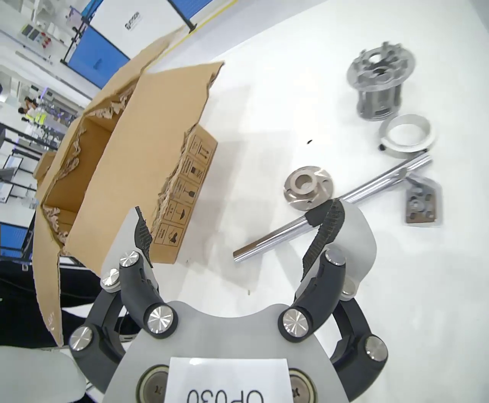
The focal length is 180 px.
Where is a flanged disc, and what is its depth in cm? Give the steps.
Location: (307, 185)
Edge pixels: (285, 198), (330, 176)
Size in pixels = sqrt((330 - 285)^2 + (198 - 176)^2) = 50 px
Real size ≈ 5.8 cm
Depth = focal length * real size / size in pixels = 180 * 5.8 / 50 = 20.9 cm
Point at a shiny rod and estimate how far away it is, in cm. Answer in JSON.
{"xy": [360, 191], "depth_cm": 18.2}
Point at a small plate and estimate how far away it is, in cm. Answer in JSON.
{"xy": [421, 203], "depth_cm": 15.2}
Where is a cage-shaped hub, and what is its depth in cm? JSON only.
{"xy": [380, 81], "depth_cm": 15.8}
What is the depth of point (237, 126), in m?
0.34
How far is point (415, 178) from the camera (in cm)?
15.6
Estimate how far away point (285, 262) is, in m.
0.21
